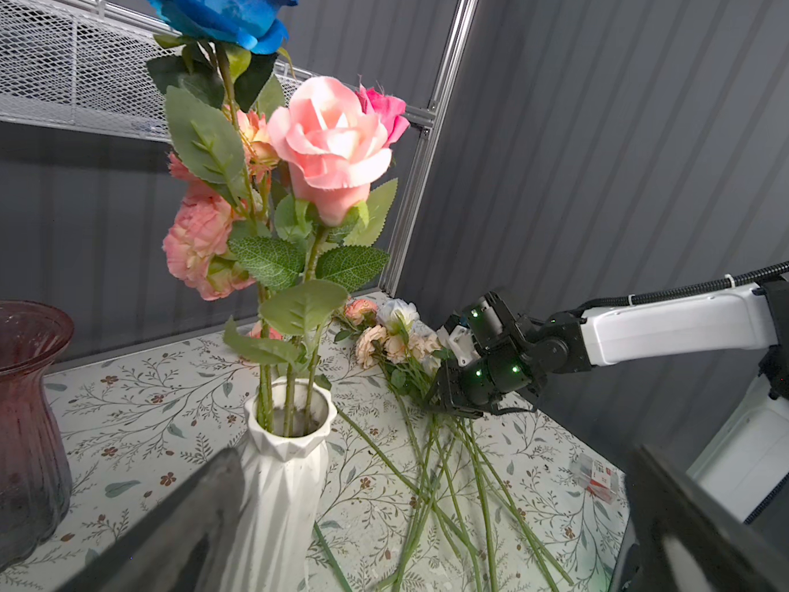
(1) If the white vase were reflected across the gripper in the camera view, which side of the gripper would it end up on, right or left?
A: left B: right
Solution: B
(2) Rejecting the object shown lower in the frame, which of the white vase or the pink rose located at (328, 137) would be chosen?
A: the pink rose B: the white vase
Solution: A
